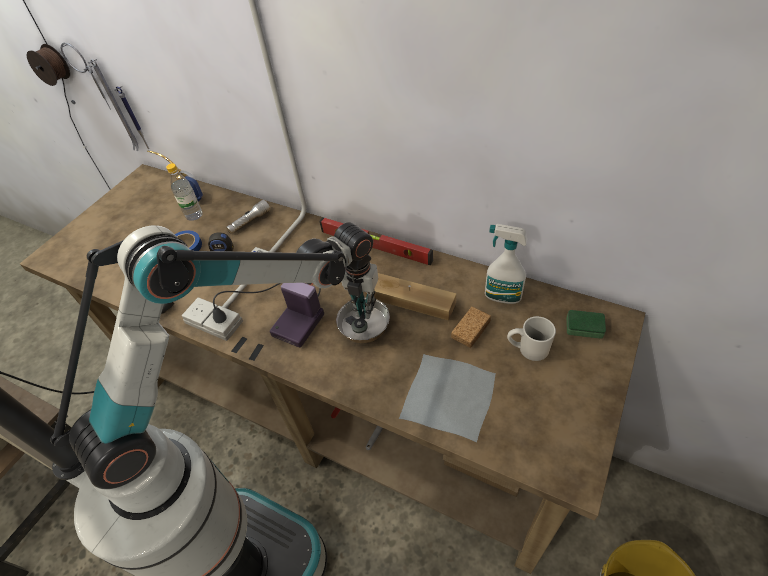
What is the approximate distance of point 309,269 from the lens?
111.8 cm

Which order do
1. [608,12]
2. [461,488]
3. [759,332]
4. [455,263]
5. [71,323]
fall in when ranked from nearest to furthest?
[608,12]
[759,332]
[455,263]
[461,488]
[71,323]

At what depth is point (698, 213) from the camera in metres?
1.159

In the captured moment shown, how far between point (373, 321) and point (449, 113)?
1.951 ft

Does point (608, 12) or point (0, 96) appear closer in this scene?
point (608, 12)

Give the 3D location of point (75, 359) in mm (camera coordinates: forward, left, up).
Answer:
(955, 569, -132)

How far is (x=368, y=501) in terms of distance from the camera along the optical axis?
2.025 meters

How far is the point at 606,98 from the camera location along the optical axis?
107.0cm

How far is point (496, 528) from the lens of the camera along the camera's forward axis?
1.723m

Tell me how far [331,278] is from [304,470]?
1.269 meters

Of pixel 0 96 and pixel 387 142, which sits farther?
pixel 0 96

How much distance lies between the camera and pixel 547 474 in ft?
3.849

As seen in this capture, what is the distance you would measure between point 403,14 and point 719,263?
3.059ft

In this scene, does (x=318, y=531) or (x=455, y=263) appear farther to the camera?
(x=318, y=531)

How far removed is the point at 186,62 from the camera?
1.563 metres

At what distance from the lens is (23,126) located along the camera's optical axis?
7.694ft

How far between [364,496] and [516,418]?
3.299ft

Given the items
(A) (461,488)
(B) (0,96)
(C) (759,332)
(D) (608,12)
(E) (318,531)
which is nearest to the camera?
(D) (608,12)

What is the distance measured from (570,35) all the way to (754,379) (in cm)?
108.4

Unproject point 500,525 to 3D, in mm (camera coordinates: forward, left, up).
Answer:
(1728, -389, -793)

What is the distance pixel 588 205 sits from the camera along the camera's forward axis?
1.276m

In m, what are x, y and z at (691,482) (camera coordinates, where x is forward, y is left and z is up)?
(1.942, -1.155, -0.730)

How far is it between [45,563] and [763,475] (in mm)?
2599
